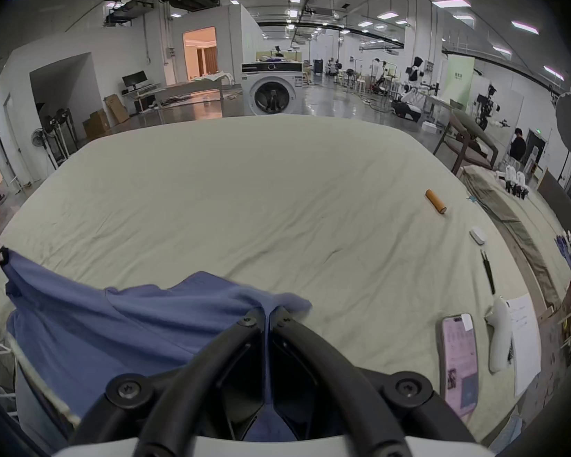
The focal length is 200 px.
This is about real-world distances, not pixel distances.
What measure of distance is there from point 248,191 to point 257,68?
1.76 meters

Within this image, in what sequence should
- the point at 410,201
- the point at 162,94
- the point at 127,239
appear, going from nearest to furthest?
the point at 127,239, the point at 410,201, the point at 162,94

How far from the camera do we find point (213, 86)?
1477mm

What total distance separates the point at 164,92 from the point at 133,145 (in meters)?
1.40

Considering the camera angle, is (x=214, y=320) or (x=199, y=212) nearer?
(x=214, y=320)

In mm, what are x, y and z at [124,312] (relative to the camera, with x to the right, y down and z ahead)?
(-173, 94, 152)

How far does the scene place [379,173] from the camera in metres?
0.49

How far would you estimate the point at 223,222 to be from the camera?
13.61 inches

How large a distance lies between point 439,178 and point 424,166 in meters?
0.08

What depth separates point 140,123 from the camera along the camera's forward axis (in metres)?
3.20

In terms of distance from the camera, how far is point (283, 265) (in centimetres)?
29.0

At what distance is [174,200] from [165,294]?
8.82 inches

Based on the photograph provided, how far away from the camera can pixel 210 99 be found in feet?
14.75

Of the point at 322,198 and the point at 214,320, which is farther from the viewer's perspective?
the point at 322,198

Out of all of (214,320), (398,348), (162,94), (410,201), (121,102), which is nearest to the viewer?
(214,320)

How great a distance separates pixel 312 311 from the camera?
244 millimetres

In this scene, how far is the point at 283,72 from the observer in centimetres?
147.7

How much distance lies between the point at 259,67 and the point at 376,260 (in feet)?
6.45

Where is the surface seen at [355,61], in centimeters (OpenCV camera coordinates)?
(278.8, -623.1, 536.6)

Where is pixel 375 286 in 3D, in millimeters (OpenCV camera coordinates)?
(134, 86, 267)

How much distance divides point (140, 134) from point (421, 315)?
1.24 m

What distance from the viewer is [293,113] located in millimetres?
1793
